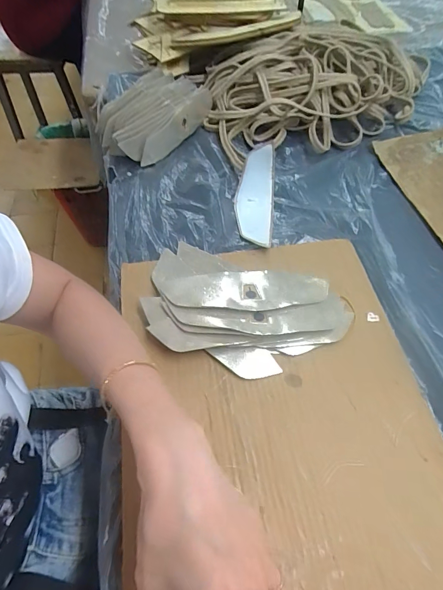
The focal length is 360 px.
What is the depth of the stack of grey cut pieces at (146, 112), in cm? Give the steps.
Edges: (104, 151), (194, 83)
Real span ≈ 17.7 cm
Apparent span = √((194 - 104)² + (151 - 83)²) = 113 px
Depth = focal length · real span / apparent span = 360 · 17.7 / 113 = 56.4 cm
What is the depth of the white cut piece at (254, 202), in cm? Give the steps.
Edges: (258, 146), (255, 245)
Real span ≈ 13.0 cm
Apparent span = √((258 - 255)² + (245 - 146)²) = 99 px
Depth = focal length · real span / apparent span = 360 · 13.0 / 99 = 47.3 cm
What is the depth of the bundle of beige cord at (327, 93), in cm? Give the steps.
Edges: (204, 122), (428, 67)
Real span ≈ 37.2 cm
Apparent span = √((428 - 204)² + (122 - 67)²) = 231 px
Depth = focal length · real span / apparent span = 360 · 37.2 / 231 = 58.0 cm
